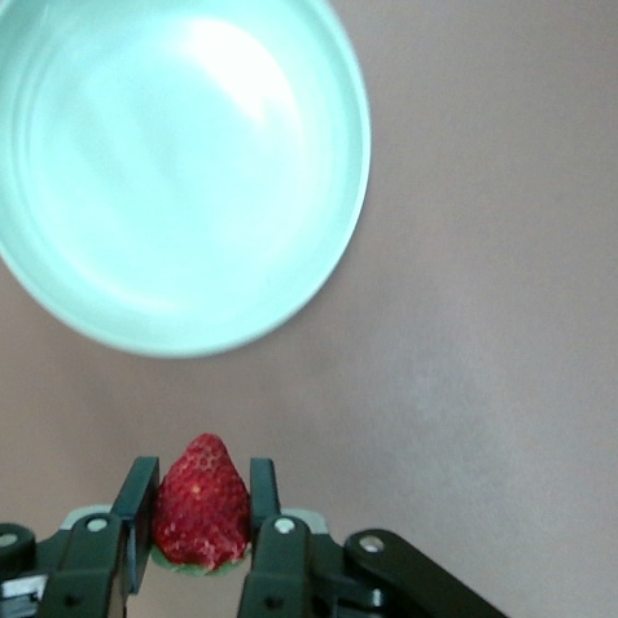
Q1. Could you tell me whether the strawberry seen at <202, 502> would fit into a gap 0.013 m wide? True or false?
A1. false

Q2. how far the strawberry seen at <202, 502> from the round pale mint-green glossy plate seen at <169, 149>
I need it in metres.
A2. I'd say 0.18 m.

